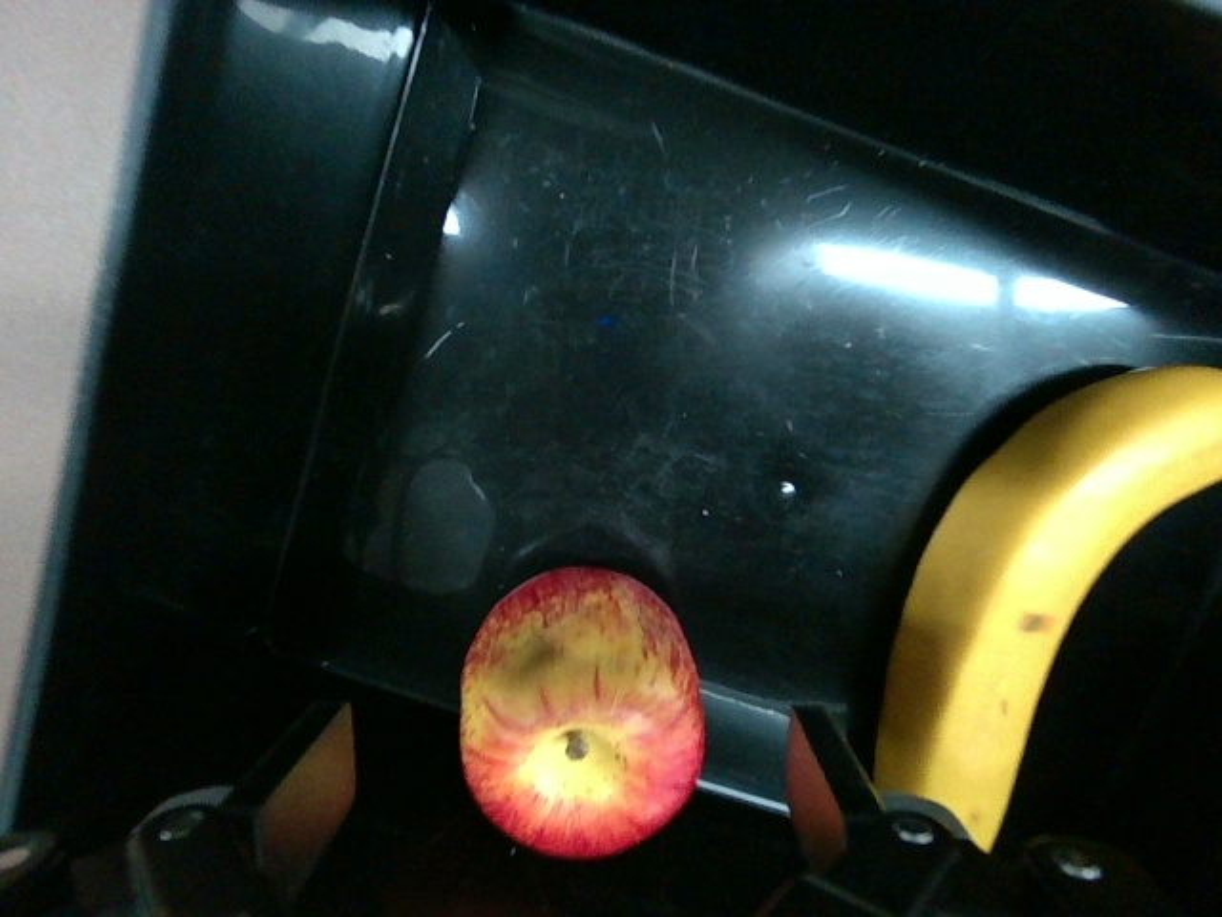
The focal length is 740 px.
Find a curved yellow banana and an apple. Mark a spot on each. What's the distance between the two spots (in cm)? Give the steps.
Curved yellow banana: at (1037, 524), depth ≈ 20.0 cm
Apple: at (583, 715), depth ≈ 18.4 cm
Gap across the image ≈ 13.1 cm
Depth gap = 20.0 - 18.4 = 1.6 cm
Distance = √(gap across the image² + depth gap²) = √(13.1² + 1.6²) = 13.2 cm
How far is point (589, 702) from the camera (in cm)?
18.3
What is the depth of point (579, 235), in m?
0.223
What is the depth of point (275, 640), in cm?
25.3
